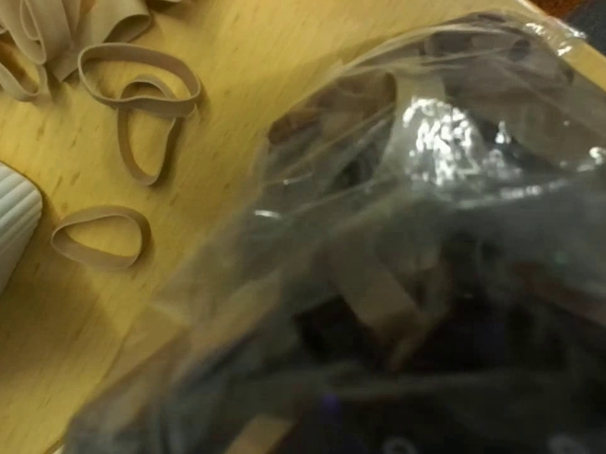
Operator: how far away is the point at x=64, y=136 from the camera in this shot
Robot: About 0.230 metres
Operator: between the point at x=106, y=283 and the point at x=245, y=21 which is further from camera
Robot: The point at x=106, y=283
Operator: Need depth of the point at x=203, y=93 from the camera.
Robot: About 0.221 metres
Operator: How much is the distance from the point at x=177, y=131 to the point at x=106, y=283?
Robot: About 0.103 metres
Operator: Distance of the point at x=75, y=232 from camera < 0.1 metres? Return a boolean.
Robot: False
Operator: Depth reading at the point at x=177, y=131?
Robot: About 0.229 metres
